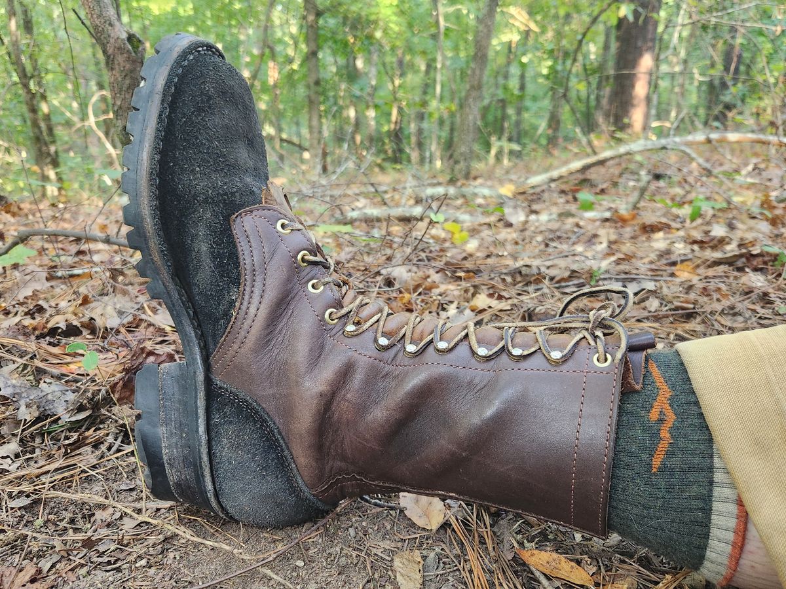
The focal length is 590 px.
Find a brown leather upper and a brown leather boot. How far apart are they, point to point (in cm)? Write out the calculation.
Brown leather upper: pixel (415, 397), depth ≈ 35.4 cm
Brown leather boot: pixel (338, 349), depth ≈ 38.2 cm
Offset in the image plane ≈ 5.5 cm
Depth offset = 38.2 - 35.4 = 2.8 cm
Distance = √(offset in the image plane² + depth offset²) = √(5.5² + 2.8²) = 6.2 cm
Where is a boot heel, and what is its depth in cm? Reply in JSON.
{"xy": [156, 423], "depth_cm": 38.9}
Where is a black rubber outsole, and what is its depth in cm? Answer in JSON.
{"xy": [188, 378], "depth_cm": 40.0}
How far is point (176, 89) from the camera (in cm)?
41.5
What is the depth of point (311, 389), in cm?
37.7
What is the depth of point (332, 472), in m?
0.385
